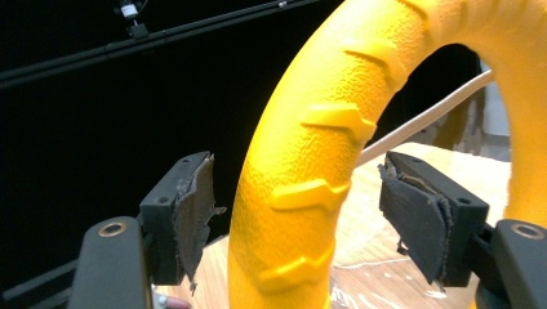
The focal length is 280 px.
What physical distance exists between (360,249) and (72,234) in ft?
3.554

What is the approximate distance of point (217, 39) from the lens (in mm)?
1010

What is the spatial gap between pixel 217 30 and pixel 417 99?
3.116ft

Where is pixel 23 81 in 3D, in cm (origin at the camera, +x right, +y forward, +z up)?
(-72.9, 81.5, 21.2)

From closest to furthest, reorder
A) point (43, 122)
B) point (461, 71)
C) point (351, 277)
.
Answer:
point (351, 277), point (43, 122), point (461, 71)

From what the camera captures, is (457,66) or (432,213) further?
(457,66)

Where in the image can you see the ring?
[310, 193]

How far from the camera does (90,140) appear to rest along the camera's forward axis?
95.7 centimetres

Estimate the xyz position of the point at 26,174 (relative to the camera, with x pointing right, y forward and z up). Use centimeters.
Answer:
(-80.8, 91.3, -6.7)

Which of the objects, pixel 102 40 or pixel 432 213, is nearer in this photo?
pixel 432 213

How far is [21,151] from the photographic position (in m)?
0.892

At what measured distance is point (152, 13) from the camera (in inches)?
35.78

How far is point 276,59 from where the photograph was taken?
111.8 cm

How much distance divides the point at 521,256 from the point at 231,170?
1.149m

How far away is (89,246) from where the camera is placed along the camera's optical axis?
6.2 cm

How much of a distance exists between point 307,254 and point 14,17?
1.122 meters

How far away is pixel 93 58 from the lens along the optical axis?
2.807 ft

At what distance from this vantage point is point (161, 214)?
2.87 inches
